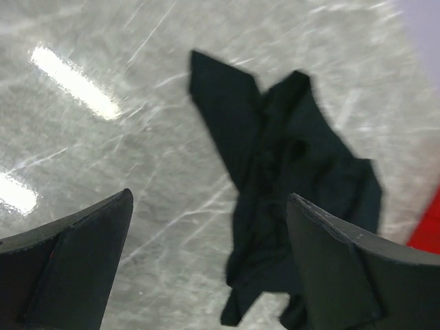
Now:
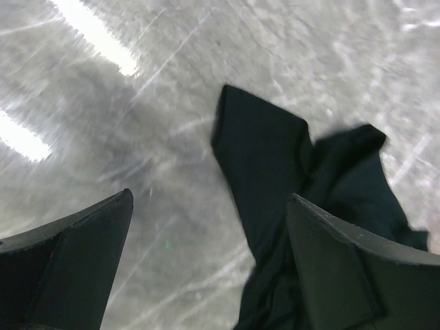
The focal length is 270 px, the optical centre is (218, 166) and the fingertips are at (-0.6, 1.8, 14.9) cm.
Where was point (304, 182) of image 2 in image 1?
[262, 122]
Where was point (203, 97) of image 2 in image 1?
[178, 59]
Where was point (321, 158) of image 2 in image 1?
[270, 103]
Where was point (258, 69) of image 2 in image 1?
[214, 39]
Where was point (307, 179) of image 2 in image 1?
[263, 116]
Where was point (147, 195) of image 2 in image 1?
[146, 131]
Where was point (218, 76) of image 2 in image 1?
[187, 44]
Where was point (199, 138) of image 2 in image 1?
[179, 87]
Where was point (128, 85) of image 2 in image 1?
[126, 51]
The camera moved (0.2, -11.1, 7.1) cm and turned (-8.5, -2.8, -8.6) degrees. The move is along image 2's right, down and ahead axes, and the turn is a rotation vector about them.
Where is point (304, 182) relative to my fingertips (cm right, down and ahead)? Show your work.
Match in image 1: (262, 122)
Lens distortion: small
Without the rotation = (262, 122) rotated by (8.5, 2.8, 8.6) degrees = (287, 88)
Disparity in y = 88 - 182 = -94 px
Pixels from centre = 88 - 166 = -78 px
Depth = (focal length * move down - pixels from centre * move ahead) / disparity = (270 * (-11.1) - (-78) * 7.1) / (-94) = (-2997 - (-553.8)) / (-94) = -2443.2 / (-94) = 26.0 cm
Right of the camera = (x - centre x) * depth / focal length = (304 - 218) * 26.0 / 270 = 8.3 cm
Down from the camera = (y - centre y) * depth / focal length = (182 - 166) * 26.0 / 270 = 1.5 cm
From the fingertips = (right, down, depth) - fingertips = (8.3, 1.5, 26.0) - (-0.6, 1.8, 14.9) = (8.9, -0.3, 11.1) cm
Between the fingers? no
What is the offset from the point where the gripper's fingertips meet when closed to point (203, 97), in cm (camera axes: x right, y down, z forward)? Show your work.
Match in image 1: (178, 59)
Lens distortion: small
Without the rotation = (178, 59) rotated by (8.5, 2.8, 8.6) degrees = (210, 6)
Disparity in y = 6 - 97 = -91 px
Pixels from centre = 6 - 166 = -160 px
Depth = (focal length * move down - pixels from centre * move ahead) / disparity = (270 * (-11.1) - (-160) * 7.1) / (-91) = (-2997 - (-1136)) / (-91) = -1861 / (-91) = 20.5 cm
Right of the camera = (x - centre x) * depth / focal length = (203 - 218) * 20.5 / 270 = -1.1 cm
Down from the camera = (y - centre y) * depth / focal length = (97 - 166) * 20.5 / 270 = -5.2 cm
From the fingertips = (right, down, depth) - fingertips = (-1.1, -5.2, 20.5) - (-0.6, 1.8, 14.9) = (-0.5, -7.0, 5.6) cm
Between the fingers? no
